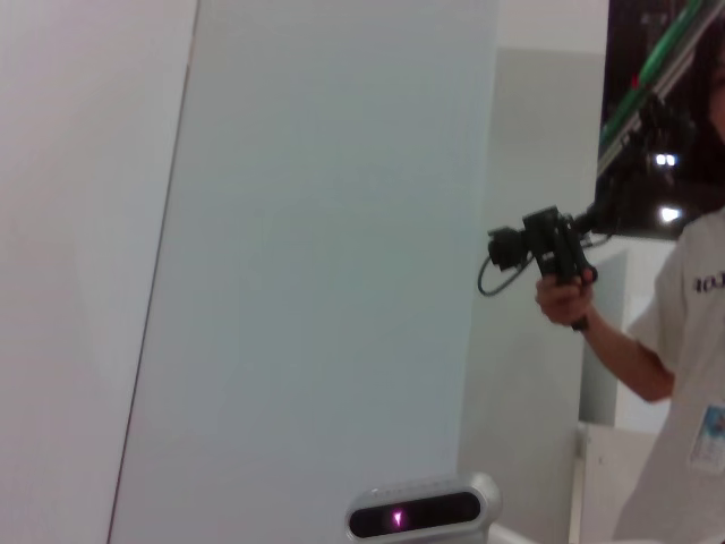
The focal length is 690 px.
Give the depth of the surface at <568, 500> relative to the camera. Measure in inches. Digits only.
67.6
Estimate how far from the lens the surface at <476, 365> is. Measure in inches. Digits only.
69.8
The pale grey panel at <330, 251> and the surface at <555, 360>: which of them is farther from the lens?
surface at <555, 360>
How far is the surface at <313, 125> from me, looking through this camera? Measure in inches. Digits only.
34.1
Estimate depth: the surface at <198, 295>. Measure in inches. Digits only.
33.5
